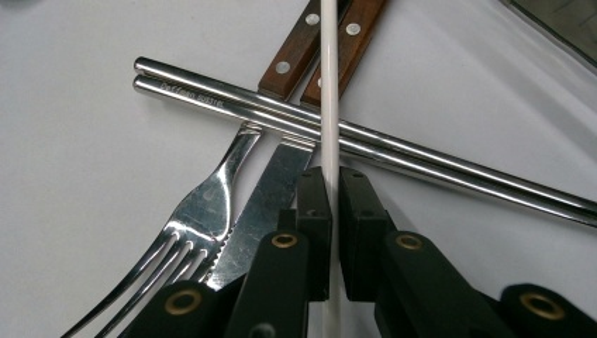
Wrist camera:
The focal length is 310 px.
Question: In this picture, how far from the camera is the surface at [225, 183]?
Answer: Approximately 4.5 inches

Question: So how far away from us is the surface at [361, 152] in this picture?
Answer: Approximately 4.1 inches

Question: Along the viewing direction, how far away is the surface at [102, 314]?
Answer: Approximately 4.1 inches

Question: I'm wondering how far the surface at [102, 314] is from the surface at [141, 131].
Answer: Approximately 2.8 inches

